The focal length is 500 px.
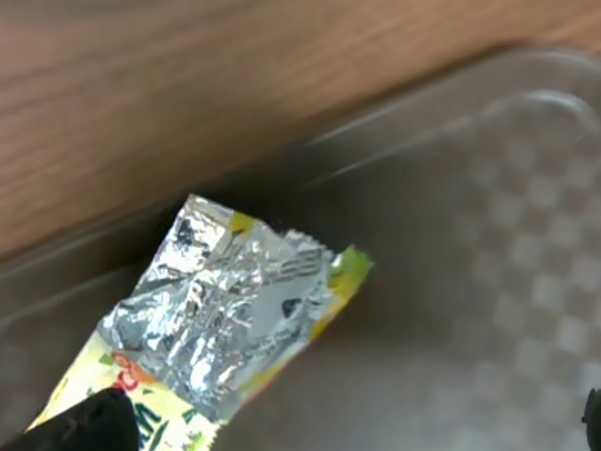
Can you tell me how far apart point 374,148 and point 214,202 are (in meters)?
0.064

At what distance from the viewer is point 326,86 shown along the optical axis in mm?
202

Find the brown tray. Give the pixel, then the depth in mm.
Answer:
(555, 267), 180 mm

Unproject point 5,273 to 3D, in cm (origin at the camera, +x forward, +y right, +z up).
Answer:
(18.0, -9.9, -1.6)

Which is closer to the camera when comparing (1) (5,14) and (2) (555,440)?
(2) (555,440)

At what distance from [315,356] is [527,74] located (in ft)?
0.462

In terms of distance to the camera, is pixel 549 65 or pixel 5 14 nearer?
pixel 549 65

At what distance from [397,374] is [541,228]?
0.079 m

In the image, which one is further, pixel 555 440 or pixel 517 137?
pixel 517 137

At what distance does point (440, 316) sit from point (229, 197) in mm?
89

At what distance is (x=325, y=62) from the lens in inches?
8.03

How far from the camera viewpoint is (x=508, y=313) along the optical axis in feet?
0.582

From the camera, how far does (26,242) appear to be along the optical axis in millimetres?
195

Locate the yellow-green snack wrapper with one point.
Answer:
(217, 342)

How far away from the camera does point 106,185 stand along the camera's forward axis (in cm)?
19.8

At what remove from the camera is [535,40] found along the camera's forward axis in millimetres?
201

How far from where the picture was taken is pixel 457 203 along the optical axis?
188 millimetres

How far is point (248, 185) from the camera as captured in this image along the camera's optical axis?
0.189 m

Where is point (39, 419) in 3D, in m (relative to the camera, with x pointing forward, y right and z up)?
(0.171, -0.084, -0.063)
